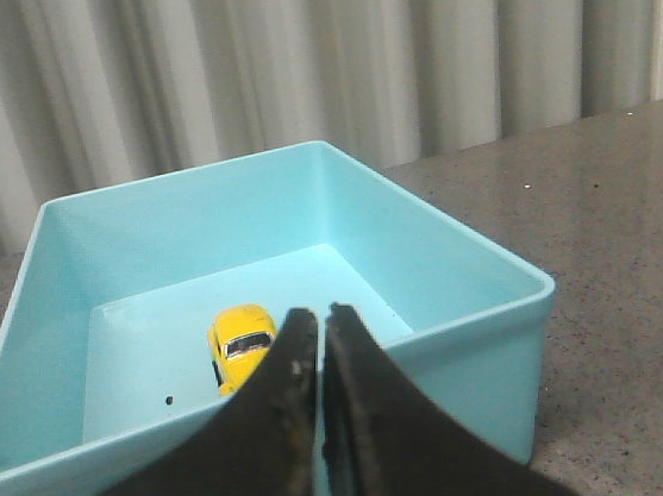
Depth estimate for the surface at column 560, row 68, please. Measure in cm.
Answer:
about 77.1 centimeters
How far do you reckon the surface at column 405, row 136 is from the surface at column 521, row 114? Measure in cm.
Answer:
about 17.2 centimeters
Taking depth into account, what's the distance between the surface at column 575, row 476 and the surface at column 560, row 68? Measure in cm.
Answer:
about 61.7 centimeters
Tell me the distance between the surface at column 308, row 443 and the surface at column 602, row 437. Measure in cm.
Answer:
about 29.3 centimeters
For the surface at column 575, row 476 and the surface at column 463, row 462, which is farther from the camera?
Answer:
the surface at column 575, row 476
